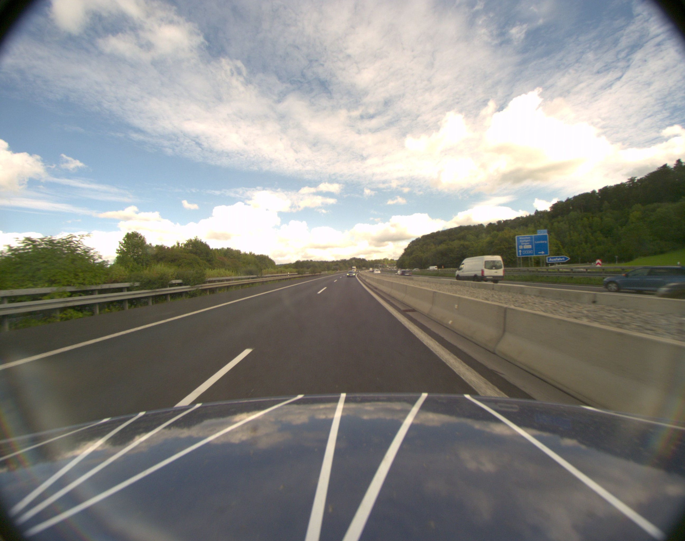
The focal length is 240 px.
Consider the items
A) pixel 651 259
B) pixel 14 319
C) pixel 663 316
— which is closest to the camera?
pixel 663 316

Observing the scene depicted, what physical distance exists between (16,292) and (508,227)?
8699 centimetres

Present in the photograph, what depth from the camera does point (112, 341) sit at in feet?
19.8

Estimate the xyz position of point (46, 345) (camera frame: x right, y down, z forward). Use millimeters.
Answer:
(-7144, 1741, 5789)

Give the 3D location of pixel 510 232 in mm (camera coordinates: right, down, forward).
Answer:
(47641, -11748, 68734)

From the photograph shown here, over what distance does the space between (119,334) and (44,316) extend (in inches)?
219

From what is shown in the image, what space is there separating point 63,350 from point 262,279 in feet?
75.2

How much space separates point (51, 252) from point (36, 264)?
0.73m

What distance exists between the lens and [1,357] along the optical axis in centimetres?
502

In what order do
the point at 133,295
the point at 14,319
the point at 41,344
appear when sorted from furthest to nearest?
the point at 133,295, the point at 14,319, the point at 41,344

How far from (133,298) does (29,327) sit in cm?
351

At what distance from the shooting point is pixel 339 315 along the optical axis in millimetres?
8955

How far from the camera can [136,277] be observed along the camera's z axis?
1235cm

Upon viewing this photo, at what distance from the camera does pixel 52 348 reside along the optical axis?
560 cm

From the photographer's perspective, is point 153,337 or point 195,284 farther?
point 195,284

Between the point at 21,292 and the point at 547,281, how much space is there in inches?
1348

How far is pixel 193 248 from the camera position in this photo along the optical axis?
56.3 meters

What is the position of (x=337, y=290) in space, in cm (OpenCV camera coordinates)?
(-47, 142, 1927)

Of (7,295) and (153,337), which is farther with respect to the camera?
(7,295)

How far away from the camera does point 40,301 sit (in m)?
8.19

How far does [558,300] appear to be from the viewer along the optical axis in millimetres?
5940

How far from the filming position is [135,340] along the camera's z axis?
611 centimetres
